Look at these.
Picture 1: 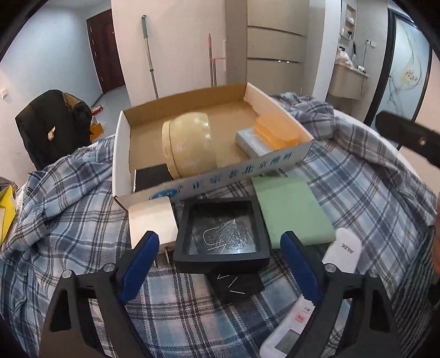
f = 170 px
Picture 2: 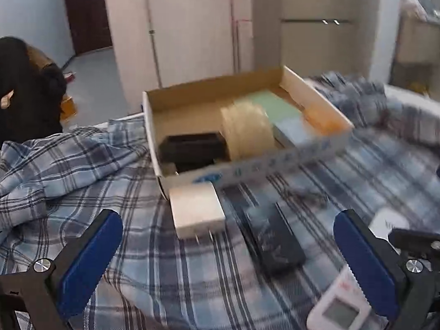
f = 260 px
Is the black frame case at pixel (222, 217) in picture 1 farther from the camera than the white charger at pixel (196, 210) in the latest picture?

no

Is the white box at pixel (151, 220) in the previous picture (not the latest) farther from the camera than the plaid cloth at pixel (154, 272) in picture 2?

no

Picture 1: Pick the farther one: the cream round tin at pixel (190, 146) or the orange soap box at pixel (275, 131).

orange soap box

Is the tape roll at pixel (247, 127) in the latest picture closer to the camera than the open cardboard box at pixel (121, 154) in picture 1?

no

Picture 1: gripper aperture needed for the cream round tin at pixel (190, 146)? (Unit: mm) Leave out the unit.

44

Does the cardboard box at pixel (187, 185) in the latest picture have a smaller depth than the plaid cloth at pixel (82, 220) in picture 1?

no

